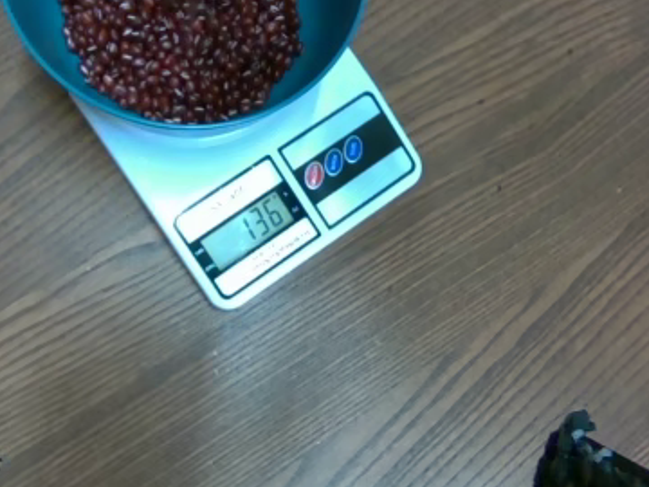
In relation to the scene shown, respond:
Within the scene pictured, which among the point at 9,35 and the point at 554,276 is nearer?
the point at 9,35

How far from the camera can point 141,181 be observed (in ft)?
1.037

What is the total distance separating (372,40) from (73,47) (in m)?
0.186

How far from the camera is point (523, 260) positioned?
38.6cm

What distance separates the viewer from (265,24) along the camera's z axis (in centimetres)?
31.5

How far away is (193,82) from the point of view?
29.8cm

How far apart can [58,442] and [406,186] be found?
0.248 metres

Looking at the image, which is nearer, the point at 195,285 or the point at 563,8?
the point at 195,285

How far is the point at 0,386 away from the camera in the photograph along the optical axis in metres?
0.307

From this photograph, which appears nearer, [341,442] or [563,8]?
[341,442]

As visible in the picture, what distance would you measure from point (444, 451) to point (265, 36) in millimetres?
262

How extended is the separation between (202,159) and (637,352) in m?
0.303

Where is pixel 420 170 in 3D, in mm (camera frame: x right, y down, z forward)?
(57, -44, 363)

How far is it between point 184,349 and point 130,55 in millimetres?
163

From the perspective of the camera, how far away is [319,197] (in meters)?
0.343

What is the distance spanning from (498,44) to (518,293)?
0.542ft

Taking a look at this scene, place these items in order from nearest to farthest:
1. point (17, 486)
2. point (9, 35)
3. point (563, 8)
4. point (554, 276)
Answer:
point (17, 486) < point (9, 35) < point (554, 276) < point (563, 8)

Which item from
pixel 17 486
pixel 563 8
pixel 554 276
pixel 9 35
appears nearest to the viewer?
pixel 17 486

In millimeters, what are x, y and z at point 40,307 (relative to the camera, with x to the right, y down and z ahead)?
(-160, 36, 317)

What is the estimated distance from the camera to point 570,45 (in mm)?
414

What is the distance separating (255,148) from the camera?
1.092 ft

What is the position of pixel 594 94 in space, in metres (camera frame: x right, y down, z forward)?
(0.181, -0.100, 0.413)

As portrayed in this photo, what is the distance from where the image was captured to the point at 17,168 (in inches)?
12.73
